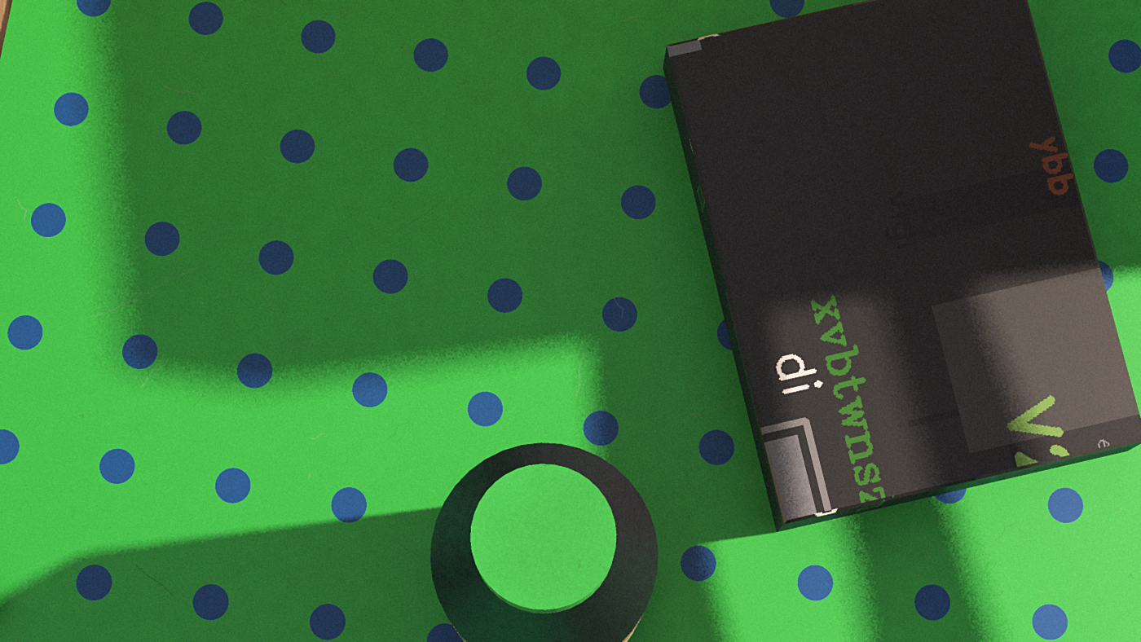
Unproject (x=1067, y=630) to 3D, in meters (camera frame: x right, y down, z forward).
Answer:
(0.132, 0.082, 0.686)

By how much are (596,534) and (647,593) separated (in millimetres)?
48

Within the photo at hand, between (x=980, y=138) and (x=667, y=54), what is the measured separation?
86 mm

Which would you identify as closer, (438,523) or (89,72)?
(438,523)

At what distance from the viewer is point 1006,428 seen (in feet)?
2.20

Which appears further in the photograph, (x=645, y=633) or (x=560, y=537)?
(x=645, y=633)

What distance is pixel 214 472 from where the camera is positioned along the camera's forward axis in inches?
27.25

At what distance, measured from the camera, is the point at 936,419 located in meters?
0.67

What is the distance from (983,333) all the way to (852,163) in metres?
0.06

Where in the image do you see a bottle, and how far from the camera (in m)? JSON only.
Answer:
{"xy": [544, 549], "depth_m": 0.531}

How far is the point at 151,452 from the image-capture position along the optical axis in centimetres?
69.3

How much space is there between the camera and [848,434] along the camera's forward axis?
2.199ft

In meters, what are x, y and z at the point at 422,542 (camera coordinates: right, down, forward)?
(-0.039, 0.059, 0.689)

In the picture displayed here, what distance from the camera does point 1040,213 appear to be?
2.233ft

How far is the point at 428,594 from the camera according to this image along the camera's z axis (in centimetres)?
68.7

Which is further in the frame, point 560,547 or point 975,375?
point 975,375

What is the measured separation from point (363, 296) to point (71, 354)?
0.08 m

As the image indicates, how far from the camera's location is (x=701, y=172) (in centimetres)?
68.2
